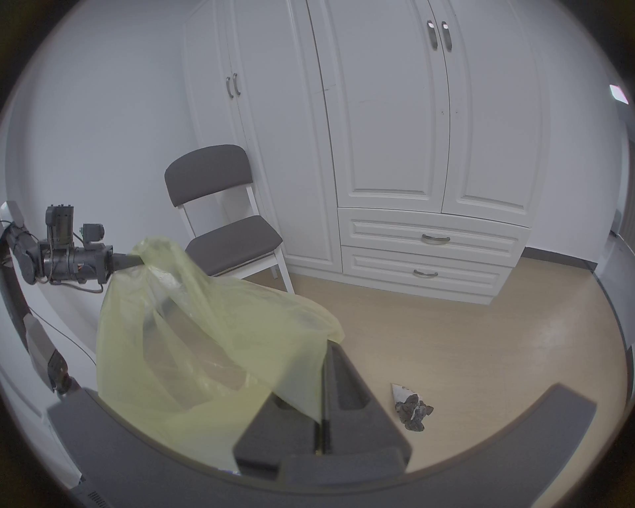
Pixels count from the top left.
Let me know the depth of the surface at (405, 340). Measure in centimeters. No need to be exact. Say it as you would aloud. Sixty-one centimetres.
closer one? the surface at (474, 221) / the surface at (438, 326) The surface at (474, 221).
Find the distance between the surface at (405, 206) and the surface at (398, 209). Measure in centimeters. No need to be exact. Say it as you would aloud. Three centimetres.
How far is the surface at (385, 302) from where the picture was taken in centimeters? No need to be exact. Say it as you would aloud. Eighty centimetres.
Distance of the surface at (398, 209) from the lens in centimeters? No need to be exact. Say it as you would aloud. Fifty-nine centimetres.
how far the surface at (405, 340) from the surface at (474, 221)
Measure in centimeters. No need to be exact. Say it as you would aloud. Fifty-three centimetres.
